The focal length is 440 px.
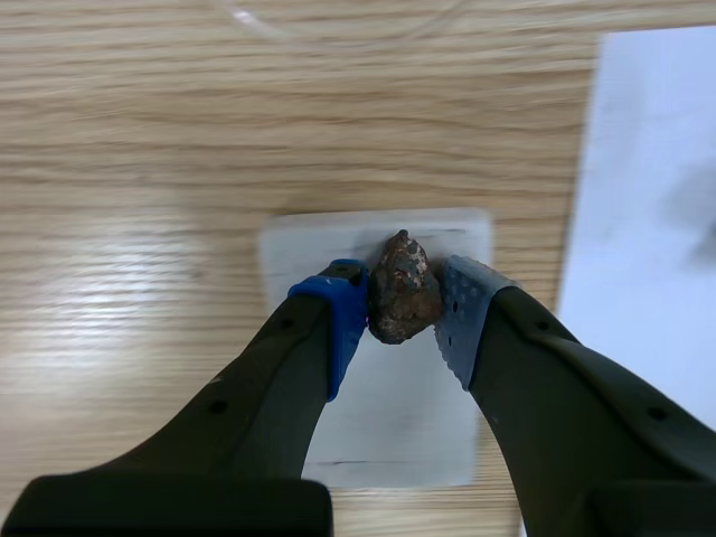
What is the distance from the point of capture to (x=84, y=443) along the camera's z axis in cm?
16.7

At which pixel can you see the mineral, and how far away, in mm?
(403,286), 119 mm

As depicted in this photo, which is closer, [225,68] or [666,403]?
[666,403]

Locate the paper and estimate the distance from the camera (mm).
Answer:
(661,224), 119 mm

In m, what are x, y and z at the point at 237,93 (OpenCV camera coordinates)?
(-0.030, -0.045, 0.107)

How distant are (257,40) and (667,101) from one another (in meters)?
0.099

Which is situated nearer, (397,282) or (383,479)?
(397,282)

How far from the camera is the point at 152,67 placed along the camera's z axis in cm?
10.5

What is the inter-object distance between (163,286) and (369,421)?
0.247 feet

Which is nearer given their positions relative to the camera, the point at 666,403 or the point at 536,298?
the point at 666,403

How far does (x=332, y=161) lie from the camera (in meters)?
0.114

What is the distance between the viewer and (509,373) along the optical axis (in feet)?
0.327

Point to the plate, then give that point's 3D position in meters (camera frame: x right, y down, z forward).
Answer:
(386, 431), at (0.008, 0.049, 0.138)

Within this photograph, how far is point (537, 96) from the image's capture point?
4.16 inches

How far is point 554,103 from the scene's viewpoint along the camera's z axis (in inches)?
4.18

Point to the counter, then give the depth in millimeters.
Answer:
(134, 224), 124 millimeters

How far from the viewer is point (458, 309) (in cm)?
11.8

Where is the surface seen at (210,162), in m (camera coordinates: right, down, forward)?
(-0.040, -0.030, 0.115)

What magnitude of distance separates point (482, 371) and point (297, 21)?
0.095 metres

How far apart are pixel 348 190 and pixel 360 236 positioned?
0.048 feet

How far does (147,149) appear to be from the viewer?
0.373 feet
